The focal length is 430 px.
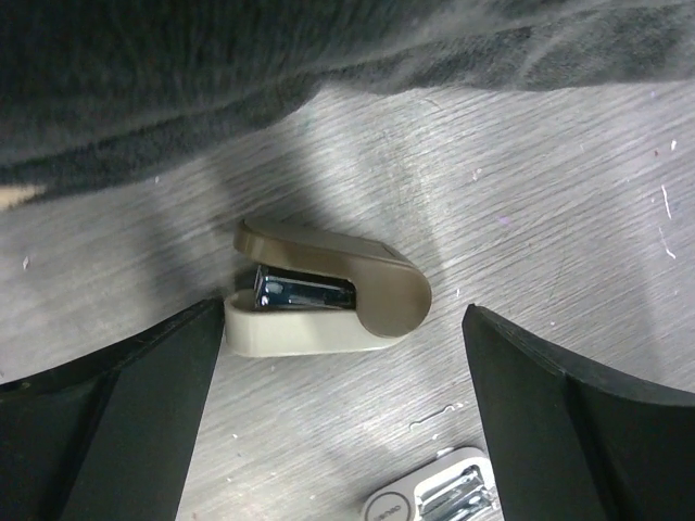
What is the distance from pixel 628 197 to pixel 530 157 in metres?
0.054

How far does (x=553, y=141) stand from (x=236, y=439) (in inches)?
6.75

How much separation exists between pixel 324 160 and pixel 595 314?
14.6cm

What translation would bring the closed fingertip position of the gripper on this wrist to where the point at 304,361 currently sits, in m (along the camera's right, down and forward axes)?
(-0.015, 0.022, 0.017)

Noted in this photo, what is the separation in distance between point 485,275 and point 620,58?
8.7cm

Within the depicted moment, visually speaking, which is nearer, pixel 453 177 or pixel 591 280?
pixel 453 177

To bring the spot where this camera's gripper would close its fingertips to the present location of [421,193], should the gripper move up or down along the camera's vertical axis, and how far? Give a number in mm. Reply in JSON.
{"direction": "up", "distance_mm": 42}

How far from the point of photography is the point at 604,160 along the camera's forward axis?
0.567 feet

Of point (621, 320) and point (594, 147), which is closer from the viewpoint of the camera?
point (594, 147)

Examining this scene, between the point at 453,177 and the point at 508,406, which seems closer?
the point at 508,406

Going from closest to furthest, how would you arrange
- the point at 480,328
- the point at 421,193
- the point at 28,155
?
the point at 28,155 → the point at 480,328 → the point at 421,193

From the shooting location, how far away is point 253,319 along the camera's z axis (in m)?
0.132

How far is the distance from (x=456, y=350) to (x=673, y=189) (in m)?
0.120

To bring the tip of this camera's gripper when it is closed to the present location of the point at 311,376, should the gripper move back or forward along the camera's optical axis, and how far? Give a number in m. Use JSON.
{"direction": "forward", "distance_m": 0.020}

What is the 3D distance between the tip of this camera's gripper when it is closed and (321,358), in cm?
2.9

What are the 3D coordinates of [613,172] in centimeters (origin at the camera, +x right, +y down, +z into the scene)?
(11.0, -3.8, 17.5)

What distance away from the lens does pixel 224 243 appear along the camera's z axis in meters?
0.145

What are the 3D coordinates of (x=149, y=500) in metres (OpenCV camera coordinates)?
(-0.045, 0.054, 0.096)

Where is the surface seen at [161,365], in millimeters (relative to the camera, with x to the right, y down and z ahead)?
(-44, 24, 101)

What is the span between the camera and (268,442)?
173mm

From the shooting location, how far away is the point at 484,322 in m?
0.126

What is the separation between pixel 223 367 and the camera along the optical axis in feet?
0.521

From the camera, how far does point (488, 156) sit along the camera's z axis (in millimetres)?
160

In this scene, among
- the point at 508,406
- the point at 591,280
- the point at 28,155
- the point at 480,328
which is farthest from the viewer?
the point at 591,280

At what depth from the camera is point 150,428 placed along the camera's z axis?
96 mm

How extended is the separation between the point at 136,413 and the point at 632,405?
9.2 cm

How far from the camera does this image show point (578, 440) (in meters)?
0.076
